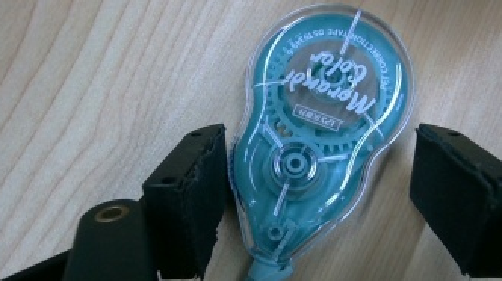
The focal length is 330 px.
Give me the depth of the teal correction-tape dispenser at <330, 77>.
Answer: About 92 millimetres.
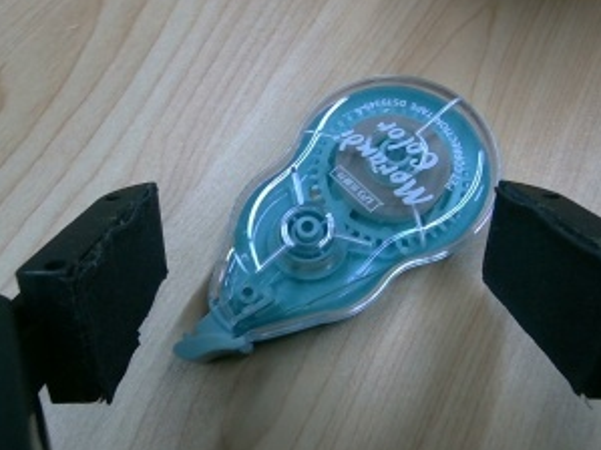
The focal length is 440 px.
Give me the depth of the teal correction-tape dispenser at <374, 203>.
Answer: About 105 millimetres.
